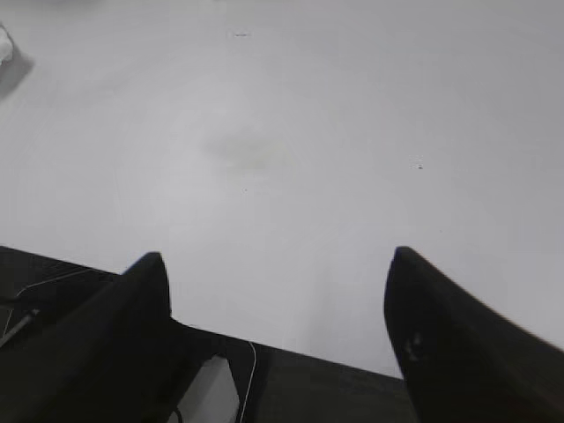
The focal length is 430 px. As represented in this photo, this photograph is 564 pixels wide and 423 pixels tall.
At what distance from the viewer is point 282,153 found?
1.079 ft

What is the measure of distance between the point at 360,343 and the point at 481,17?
264mm

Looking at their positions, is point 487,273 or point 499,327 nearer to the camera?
point 499,327

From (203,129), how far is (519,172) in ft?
0.783

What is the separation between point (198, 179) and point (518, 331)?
0.274 metres

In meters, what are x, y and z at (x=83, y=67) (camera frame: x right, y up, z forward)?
(-0.158, 0.101, 0.343)

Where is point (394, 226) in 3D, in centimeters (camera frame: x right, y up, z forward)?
(8.1, -2.3, 31.9)

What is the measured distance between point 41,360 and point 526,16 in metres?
0.386

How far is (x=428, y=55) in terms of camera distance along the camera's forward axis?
1.099 ft

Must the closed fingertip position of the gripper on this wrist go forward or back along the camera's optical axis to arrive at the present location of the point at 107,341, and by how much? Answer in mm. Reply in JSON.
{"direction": "back", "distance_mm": 39}

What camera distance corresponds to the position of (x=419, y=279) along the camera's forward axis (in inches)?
3.88

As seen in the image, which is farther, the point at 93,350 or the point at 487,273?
the point at 487,273

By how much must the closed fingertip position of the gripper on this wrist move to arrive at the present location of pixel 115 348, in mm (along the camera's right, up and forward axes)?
(-32, -5, -35)

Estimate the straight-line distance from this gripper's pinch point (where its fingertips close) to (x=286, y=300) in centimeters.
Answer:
20.0

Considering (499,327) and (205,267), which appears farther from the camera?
(205,267)

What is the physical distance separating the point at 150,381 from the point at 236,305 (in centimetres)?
21.2

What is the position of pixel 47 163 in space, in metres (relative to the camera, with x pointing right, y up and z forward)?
(-0.182, 0.025, 0.334)

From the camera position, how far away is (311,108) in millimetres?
333

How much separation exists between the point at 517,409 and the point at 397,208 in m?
0.266

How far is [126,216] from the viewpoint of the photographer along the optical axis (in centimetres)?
32.7

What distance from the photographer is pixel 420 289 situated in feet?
0.317

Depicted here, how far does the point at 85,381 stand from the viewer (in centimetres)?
7.3

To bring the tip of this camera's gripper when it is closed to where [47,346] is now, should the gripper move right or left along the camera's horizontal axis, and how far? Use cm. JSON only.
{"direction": "left", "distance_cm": 4.0}

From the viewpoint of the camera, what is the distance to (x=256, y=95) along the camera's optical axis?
13.20 inches

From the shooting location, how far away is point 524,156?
0.323 metres
